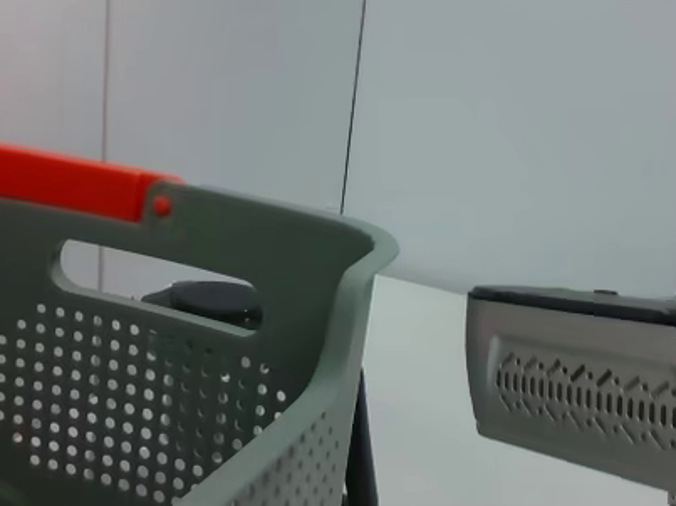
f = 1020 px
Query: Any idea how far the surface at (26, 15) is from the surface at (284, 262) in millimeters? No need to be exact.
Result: ~225 mm
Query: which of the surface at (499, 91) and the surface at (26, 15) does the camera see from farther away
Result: the surface at (499, 91)
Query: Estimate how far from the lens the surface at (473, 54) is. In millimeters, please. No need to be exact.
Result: ~916 mm
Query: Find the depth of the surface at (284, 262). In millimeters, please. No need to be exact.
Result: ~439 mm
